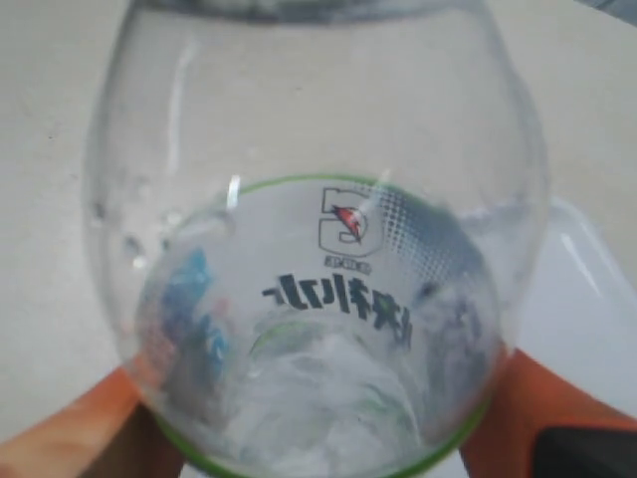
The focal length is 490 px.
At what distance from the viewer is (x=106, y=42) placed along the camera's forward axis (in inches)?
18.84

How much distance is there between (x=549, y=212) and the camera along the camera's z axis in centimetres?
31.4

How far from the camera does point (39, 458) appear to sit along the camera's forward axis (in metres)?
0.07

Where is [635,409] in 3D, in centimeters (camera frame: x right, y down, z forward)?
(15.9, 9.5, 24.7)

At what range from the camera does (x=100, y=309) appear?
1.021ft

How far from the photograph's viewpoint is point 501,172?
339mm

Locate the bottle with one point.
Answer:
[318,278]

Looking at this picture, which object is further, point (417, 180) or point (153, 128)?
point (153, 128)

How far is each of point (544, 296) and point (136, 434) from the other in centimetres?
26.1

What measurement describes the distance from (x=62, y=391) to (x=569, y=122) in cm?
37.9

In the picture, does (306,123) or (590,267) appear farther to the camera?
(306,123)

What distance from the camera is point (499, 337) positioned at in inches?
10.55

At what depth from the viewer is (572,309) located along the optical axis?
280 mm

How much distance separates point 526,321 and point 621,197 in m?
0.12

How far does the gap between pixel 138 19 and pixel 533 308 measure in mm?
448

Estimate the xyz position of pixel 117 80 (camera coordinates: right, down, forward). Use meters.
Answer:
(-0.179, -0.126, 0.446)

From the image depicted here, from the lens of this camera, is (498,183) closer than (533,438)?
No

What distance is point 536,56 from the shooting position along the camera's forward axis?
16.00 inches
